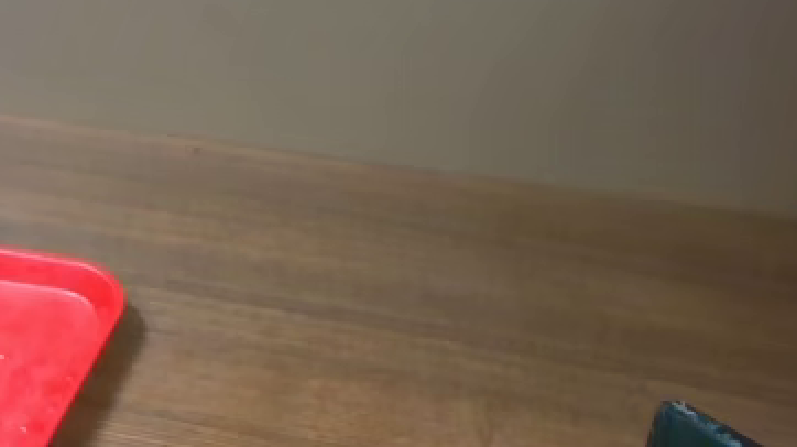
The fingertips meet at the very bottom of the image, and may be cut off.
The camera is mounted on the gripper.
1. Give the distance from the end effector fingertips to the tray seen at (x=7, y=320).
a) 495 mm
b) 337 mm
b)
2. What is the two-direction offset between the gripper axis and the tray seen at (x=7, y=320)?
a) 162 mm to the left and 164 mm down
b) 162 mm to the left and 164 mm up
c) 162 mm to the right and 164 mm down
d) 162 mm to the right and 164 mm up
a)
